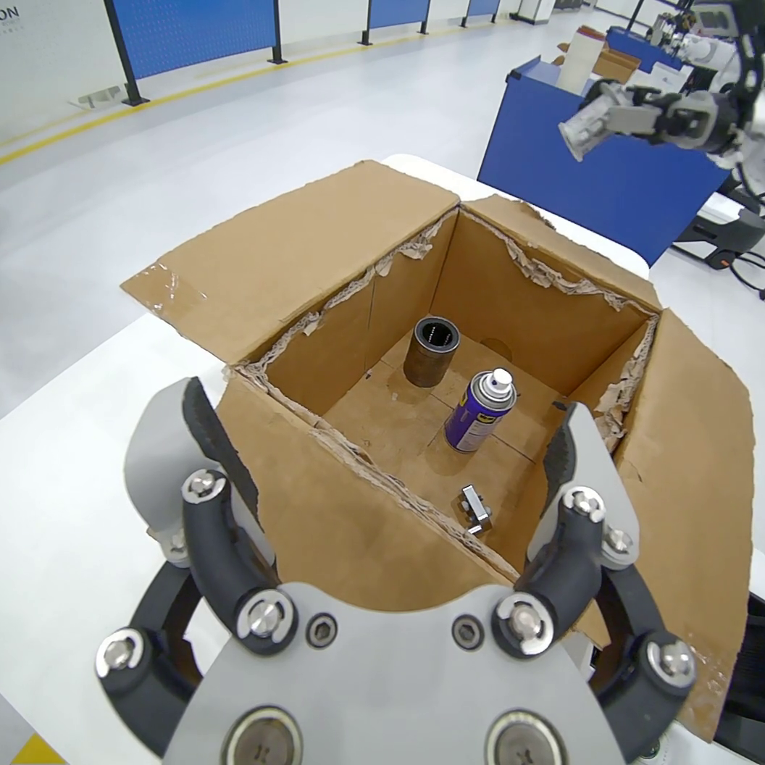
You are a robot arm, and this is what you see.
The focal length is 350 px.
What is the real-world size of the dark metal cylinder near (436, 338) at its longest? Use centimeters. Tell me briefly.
It comes to about 8.4 centimetres.

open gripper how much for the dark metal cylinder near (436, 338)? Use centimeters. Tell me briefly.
My estimate is 4.7 centimetres.

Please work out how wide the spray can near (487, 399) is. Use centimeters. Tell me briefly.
4.0 centimetres

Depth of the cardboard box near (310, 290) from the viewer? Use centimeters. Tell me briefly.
Approximately 25.2 centimetres.

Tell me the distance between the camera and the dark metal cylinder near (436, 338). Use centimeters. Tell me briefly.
Approximately 39.9 centimetres.

